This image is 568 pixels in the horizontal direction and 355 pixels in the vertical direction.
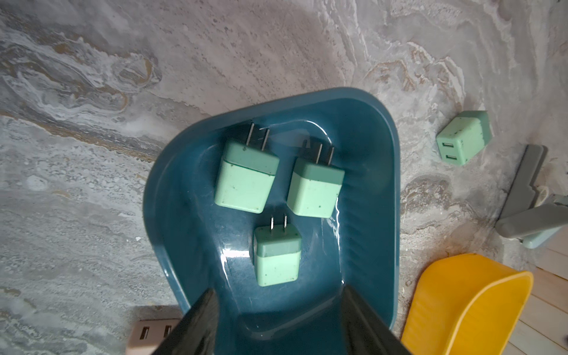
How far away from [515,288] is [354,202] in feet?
1.085

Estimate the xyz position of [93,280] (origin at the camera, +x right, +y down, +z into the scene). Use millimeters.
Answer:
(-151, 75, 160)

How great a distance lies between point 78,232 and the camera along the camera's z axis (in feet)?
0.486

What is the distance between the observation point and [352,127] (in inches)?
6.16

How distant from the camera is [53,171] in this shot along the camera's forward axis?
13.4cm

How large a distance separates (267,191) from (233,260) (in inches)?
3.20

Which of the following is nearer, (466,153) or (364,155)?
(364,155)

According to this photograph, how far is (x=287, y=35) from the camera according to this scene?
0.512 ft

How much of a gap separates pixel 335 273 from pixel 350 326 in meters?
0.166

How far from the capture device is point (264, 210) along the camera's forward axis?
7.30 inches

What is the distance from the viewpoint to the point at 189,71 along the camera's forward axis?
142 millimetres

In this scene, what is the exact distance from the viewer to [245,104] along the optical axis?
160 mm

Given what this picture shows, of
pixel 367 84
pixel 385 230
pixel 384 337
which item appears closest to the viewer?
pixel 384 337

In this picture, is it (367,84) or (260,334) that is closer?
(367,84)

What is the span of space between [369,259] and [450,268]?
0.607ft

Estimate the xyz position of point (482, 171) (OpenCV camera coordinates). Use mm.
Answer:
(288, -12, 281)

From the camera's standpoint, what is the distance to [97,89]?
0.425ft

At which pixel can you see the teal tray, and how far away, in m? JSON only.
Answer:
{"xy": [369, 215], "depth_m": 0.176}
